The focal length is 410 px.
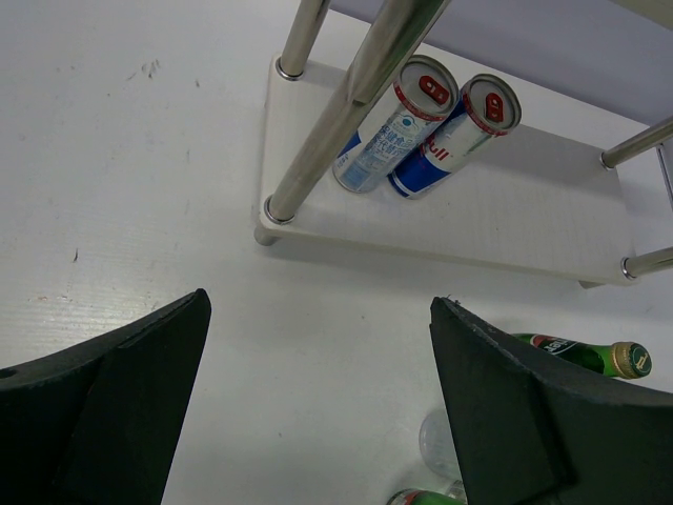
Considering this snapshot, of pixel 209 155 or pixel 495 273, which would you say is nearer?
pixel 209 155

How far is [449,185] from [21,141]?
418 millimetres

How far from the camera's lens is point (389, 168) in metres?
0.366

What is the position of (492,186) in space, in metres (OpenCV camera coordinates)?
(0.183, -0.079, 0.476)

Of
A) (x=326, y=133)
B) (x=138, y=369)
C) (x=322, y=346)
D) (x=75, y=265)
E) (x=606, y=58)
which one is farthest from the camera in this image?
(x=606, y=58)

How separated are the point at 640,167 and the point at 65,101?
864mm

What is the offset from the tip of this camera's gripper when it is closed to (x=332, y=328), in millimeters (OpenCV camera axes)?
(4, 58, 274)

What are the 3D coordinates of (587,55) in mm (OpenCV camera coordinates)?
(394, -312, 635)

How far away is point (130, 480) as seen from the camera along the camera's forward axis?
0.313 ft

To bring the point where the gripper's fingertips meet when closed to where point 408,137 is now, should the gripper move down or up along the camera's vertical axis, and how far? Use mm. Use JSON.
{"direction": "up", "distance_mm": 109}

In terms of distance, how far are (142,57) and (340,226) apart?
282 mm

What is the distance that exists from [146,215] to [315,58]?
11.44 inches

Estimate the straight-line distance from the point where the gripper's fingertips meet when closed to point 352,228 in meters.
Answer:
0.246

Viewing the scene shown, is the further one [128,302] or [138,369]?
[128,302]

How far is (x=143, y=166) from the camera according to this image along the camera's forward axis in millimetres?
400

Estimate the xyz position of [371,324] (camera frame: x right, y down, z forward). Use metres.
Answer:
(0.039, 0.074, 0.441)

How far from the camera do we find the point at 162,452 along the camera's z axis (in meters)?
0.113

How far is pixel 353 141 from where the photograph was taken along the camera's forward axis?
35.7 cm

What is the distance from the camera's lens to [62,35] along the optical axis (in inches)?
16.05

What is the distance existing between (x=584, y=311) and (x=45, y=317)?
2.055ft

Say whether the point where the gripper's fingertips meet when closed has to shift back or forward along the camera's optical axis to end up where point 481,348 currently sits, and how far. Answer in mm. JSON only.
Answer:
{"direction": "back", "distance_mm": 51}

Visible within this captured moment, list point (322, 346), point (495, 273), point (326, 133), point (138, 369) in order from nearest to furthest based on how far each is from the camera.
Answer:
point (138, 369) → point (326, 133) → point (322, 346) → point (495, 273)

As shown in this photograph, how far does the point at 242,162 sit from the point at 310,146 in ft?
0.630

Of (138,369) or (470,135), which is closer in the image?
(138,369)

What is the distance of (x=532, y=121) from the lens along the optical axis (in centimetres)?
63.7

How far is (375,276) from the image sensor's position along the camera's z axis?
0.459 metres

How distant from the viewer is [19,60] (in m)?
0.386
